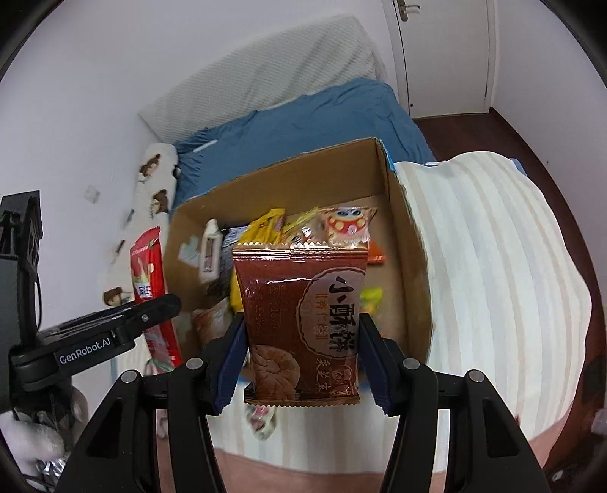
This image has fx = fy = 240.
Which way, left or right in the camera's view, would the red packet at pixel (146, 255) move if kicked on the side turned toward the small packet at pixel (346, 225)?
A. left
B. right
A.
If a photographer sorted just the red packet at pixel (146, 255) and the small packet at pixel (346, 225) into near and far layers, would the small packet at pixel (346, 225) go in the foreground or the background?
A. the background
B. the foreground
A.
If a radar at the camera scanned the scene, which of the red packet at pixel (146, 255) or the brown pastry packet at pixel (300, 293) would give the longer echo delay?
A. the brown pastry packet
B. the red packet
B.
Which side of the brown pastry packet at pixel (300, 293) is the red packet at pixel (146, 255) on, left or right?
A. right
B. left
B.
